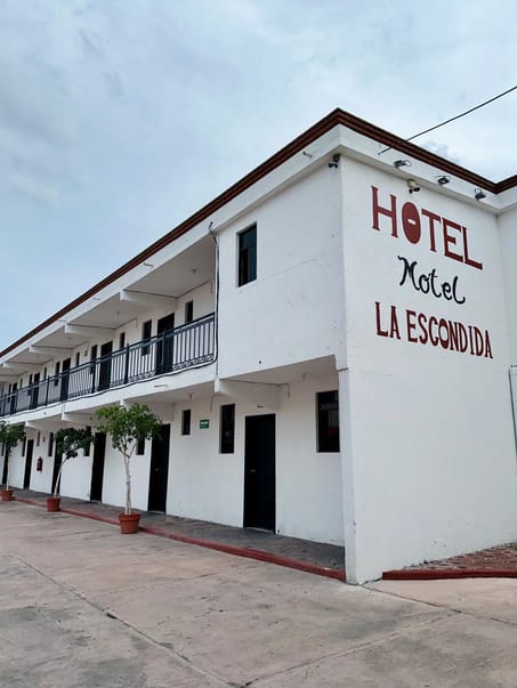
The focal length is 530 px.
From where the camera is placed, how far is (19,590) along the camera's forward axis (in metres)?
6.98

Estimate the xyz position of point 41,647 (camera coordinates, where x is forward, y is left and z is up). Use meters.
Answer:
(4.85, 1.97, -2.76)

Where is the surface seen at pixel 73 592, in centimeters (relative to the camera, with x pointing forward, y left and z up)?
(677, 234, -315)

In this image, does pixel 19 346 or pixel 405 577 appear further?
pixel 19 346

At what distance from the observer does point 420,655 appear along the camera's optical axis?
170 inches

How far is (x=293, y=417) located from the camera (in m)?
10.3

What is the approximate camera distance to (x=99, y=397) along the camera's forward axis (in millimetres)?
15375

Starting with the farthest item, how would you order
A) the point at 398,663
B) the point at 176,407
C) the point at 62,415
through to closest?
1. the point at 62,415
2. the point at 176,407
3. the point at 398,663

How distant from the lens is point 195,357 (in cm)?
1187

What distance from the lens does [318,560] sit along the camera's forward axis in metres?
7.89

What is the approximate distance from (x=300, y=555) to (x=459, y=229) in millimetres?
6113

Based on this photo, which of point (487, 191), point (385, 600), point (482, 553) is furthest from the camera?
point (487, 191)

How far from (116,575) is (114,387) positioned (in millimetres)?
7624

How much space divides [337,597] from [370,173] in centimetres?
587

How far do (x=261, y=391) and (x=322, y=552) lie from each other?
3.15m

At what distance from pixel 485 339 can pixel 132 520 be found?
8.06 metres

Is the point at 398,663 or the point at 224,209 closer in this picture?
the point at 398,663

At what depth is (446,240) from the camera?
9.04 m

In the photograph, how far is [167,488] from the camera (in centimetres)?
1441

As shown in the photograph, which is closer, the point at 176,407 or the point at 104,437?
the point at 176,407

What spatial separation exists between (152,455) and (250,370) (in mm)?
7612

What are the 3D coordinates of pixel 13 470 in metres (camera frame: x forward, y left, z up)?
(29.23, 13.39, -6.92)

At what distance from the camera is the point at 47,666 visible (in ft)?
14.4
